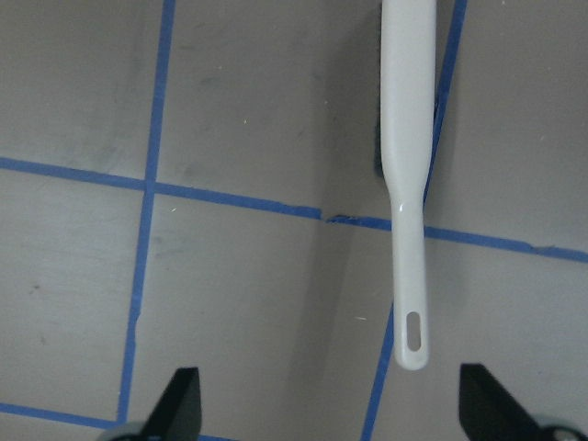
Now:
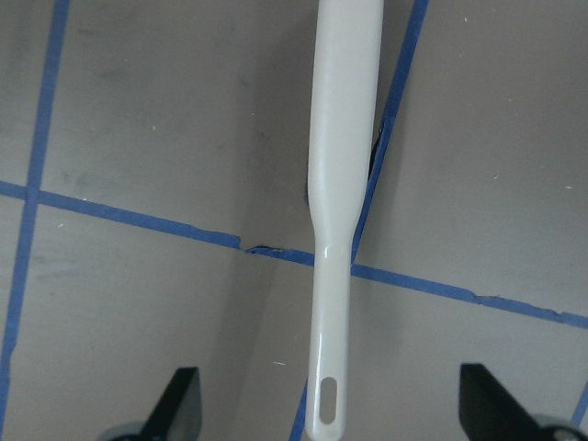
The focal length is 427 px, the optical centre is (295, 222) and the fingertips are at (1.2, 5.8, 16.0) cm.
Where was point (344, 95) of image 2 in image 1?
[408, 75]
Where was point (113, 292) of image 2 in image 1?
[217, 264]
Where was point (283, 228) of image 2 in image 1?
[357, 198]
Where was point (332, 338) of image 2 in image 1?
[412, 280]
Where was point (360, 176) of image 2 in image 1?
[426, 141]
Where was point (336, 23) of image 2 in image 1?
[400, 17]
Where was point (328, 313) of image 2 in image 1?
[410, 257]
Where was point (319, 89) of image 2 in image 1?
[386, 72]
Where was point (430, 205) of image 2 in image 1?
[485, 168]
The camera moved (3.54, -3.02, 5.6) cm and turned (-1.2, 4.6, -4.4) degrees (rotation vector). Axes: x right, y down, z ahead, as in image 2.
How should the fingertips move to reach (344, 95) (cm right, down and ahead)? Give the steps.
Same point in image 1: (408, 75)
Lens distortion: small
Corrected for the turn = (408, 75) rotated by (1.2, -4.6, 4.4) degrees = (384, 76)
Disparity in x = 384 - 344 = 40 px
Pixels from centre = 384 - 295 = 89 px
Depth = (focal length * move right - pixels from centre * move ahead) / disparity = (427 * 3.54 - 89 * 5.6) / 40 = (1511.58 - 498.4) / 40 = 1013.18 / 40 = 25.3 cm
Right of the camera = (x - centre x) * depth / focal length = (344 - 295) * 25.3 / 427 = 2.9 cm
Down from the camera = (y - centre y) * depth / focal length = (95 - 222) * 25.3 / 427 = -7.5 cm
Offset = (right, down, depth) - fingertips = (2.9, -7.5, 25.3) - (1.2, 5.8, 16.0) = (1.7, -13.3, 9.3) cm
Would closing now pinch that exact spot? no
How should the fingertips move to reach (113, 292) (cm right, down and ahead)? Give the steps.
Same point in image 1: (217, 264)
Lens distortion: small
Corrected for the turn = (217, 264) rotated by (1.2, -4.6, 4.4) degrees = (178, 248)
Disparity in x = 178 - 113 = 65 px
Pixels from centre = 178 - 295 = -117 px
Depth = (focal length * move right - pixels from centre * move ahead) / disparity = (427 * 3.54 - (-117) * 5.6) / 65 = (1511.58 - (-655.2)) / 65 = 2166.78 / 65 = 33.3 cm
Right of the camera = (x - centre x) * depth / focal length = (113 - 295) * 33.3 / 427 = -14.2 cm
Down from the camera = (y - centre y) * depth / focal length = (292 - 222) * 33.3 / 427 = 5.5 cm
Offset = (right, down, depth) - fingertips = (-14.2, 5.5, 33.3) - (1.2, 5.8, 16.0) = (-15.4, -0.3, 17.3) cm
Would closing now pinch that exact spot? no
